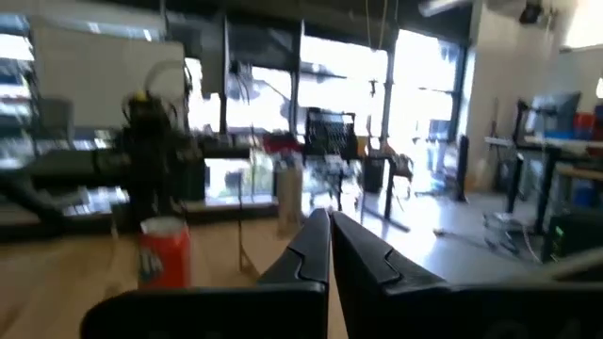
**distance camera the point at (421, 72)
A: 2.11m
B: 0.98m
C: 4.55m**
C

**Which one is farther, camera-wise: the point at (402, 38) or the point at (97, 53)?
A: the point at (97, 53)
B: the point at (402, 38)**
B

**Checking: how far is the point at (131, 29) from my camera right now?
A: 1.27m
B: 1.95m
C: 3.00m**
C

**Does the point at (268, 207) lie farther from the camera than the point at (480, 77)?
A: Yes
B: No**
B

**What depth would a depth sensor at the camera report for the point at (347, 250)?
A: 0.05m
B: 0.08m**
B

